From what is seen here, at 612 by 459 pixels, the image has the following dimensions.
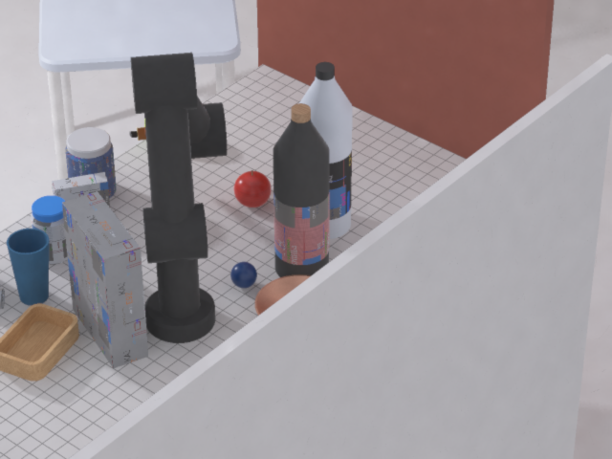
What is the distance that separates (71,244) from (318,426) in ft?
1.604

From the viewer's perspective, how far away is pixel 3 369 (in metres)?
2.971

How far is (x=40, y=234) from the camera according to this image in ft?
10.071

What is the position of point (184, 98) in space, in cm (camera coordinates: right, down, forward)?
(-17.8, -19.2, 285.4)

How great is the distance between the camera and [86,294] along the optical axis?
2988mm

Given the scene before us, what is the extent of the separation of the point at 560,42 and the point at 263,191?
2.035 meters

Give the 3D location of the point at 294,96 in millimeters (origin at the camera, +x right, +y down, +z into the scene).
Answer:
(-22, -244, 3563)

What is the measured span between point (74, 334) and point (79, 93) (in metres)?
1.998

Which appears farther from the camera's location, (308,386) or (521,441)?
(521,441)

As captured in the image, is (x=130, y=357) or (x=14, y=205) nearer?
(x=130, y=357)

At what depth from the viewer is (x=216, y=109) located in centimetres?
304.1

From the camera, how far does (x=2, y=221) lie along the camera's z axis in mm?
4518

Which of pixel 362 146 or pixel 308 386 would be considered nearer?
pixel 308 386

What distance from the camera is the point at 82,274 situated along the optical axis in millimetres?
2975

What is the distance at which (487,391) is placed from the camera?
3.217 metres

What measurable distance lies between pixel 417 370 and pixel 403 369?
0.150 feet

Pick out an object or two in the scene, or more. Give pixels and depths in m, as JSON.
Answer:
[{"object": "box", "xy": [105, 278], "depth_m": 2.869}, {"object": "cup", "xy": [30, 264], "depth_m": 3.036}]

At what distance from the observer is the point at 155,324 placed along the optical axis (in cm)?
301.2
